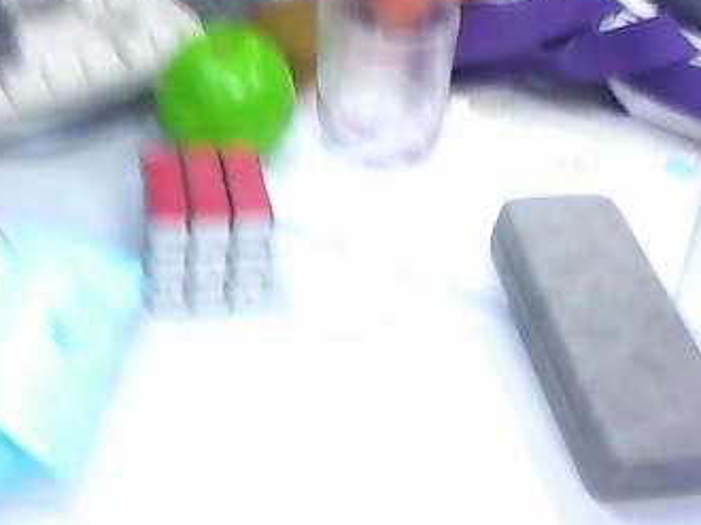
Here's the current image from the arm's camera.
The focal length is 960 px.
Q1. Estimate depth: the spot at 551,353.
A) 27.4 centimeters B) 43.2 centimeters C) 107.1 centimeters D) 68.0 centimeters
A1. B) 43.2 centimeters

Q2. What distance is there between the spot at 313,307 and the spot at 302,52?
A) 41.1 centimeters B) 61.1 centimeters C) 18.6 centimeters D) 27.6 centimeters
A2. C) 18.6 centimeters

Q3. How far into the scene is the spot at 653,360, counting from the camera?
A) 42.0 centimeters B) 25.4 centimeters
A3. A) 42.0 centimeters

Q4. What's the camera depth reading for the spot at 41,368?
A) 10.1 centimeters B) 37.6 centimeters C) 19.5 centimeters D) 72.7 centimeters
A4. B) 37.6 centimeters

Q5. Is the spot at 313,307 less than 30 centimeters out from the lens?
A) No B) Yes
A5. A) No

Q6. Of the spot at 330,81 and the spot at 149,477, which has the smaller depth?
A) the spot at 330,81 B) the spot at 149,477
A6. B) the spot at 149,477

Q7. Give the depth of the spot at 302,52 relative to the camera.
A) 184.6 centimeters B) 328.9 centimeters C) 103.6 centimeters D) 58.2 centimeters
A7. D) 58.2 centimeters

